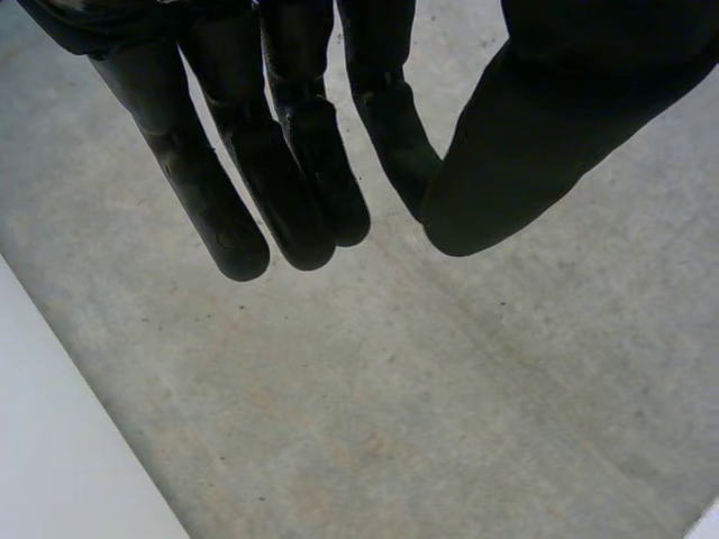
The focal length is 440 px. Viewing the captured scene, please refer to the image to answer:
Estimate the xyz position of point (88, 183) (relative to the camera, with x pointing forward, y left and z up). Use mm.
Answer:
(933, 581, 192)

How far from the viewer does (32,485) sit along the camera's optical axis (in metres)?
0.526

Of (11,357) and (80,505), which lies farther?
(11,357)

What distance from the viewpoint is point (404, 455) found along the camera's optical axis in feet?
2.359

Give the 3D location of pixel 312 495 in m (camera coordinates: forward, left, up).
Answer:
(0.711, 0.077, -0.361)

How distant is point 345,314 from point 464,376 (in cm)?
23.2

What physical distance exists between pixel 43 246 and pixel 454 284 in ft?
2.720

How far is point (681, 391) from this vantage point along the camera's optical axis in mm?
716

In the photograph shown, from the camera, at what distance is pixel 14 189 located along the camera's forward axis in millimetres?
944

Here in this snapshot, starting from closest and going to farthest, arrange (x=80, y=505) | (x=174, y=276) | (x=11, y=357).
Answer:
1. (x=80, y=505)
2. (x=11, y=357)
3. (x=174, y=276)

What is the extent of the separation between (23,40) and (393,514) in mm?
1331

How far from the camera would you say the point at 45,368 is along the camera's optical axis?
2.364ft

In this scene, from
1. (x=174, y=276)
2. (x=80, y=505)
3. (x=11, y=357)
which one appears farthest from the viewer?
(x=174, y=276)

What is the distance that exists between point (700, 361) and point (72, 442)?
99.6cm

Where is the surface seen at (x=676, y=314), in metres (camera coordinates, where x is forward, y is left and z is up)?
(0.751, -0.543, -0.072)

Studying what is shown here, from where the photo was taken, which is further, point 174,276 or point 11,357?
point 174,276

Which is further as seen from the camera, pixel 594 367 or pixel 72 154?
pixel 72 154

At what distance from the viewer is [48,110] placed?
3.264ft

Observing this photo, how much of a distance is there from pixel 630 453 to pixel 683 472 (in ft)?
0.260

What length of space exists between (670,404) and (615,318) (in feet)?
0.518

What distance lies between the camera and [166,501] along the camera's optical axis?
726mm

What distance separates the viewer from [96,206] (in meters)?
0.914

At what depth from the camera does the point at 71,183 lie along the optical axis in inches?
36.89
